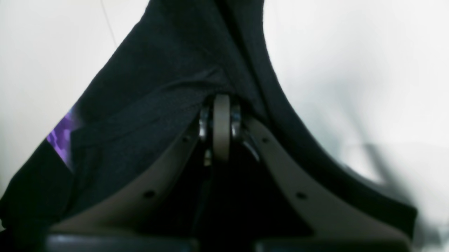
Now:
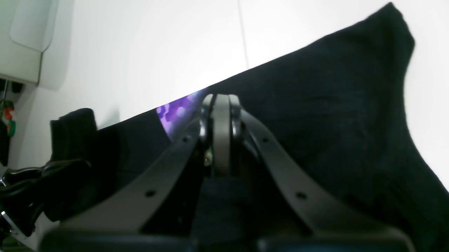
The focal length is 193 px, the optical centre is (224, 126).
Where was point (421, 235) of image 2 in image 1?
hidden
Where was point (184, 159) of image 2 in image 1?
on the gripper
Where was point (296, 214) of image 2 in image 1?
on the gripper
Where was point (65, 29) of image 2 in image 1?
out of view
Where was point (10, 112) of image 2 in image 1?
out of view
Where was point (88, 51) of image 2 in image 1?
out of view
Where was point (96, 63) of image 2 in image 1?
out of view
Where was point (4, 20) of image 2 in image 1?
out of view
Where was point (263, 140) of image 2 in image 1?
on the gripper
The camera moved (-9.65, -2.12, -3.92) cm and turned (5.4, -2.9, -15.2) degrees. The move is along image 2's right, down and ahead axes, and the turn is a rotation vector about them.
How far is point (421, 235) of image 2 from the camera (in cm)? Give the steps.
Match in image 1: hidden, so can't triangulate
Depth ≈ 12.8 cm
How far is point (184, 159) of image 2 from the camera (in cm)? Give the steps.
Match in image 1: it moves with the camera, so can't triangulate
Depth ≈ 7.4 cm
